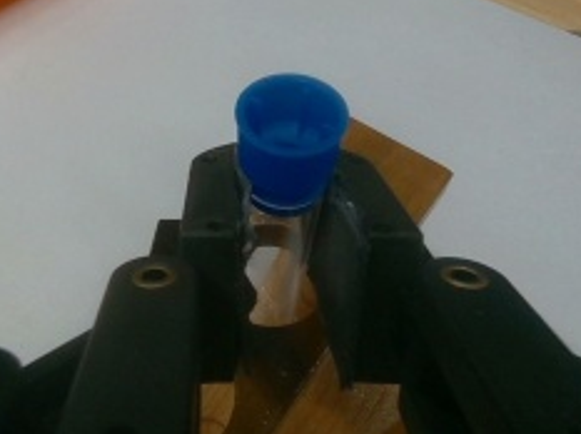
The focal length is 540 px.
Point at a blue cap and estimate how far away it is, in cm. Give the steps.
Location: (292, 113)
Opposite edges: (291, 76), (291, 213)
Apparent size = 213 - 76 = 137 px
True size ≈ 1.9 cm
Distance from the camera = focal length * true size / apparent size = 540 * 1.9 / 137 = 7.5 cm
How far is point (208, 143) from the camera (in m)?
0.241
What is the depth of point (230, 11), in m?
0.299
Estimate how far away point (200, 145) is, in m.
0.241
